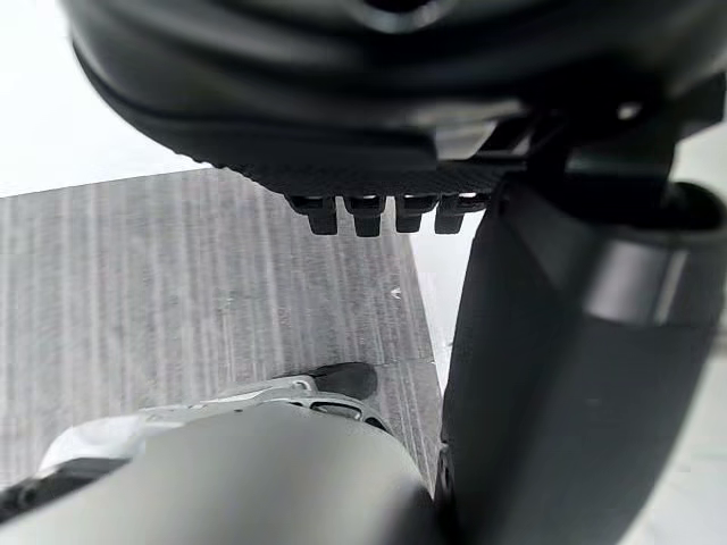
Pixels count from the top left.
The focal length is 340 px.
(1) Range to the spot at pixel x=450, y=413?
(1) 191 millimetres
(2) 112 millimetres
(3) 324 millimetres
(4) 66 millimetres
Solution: (4) 66 millimetres
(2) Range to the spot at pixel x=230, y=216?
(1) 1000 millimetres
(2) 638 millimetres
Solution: (2) 638 millimetres
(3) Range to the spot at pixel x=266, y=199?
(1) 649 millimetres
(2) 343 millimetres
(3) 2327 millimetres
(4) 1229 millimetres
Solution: (1) 649 millimetres
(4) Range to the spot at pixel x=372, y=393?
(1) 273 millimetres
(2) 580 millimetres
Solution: (2) 580 millimetres
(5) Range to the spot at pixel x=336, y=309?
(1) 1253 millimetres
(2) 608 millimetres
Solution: (2) 608 millimetres
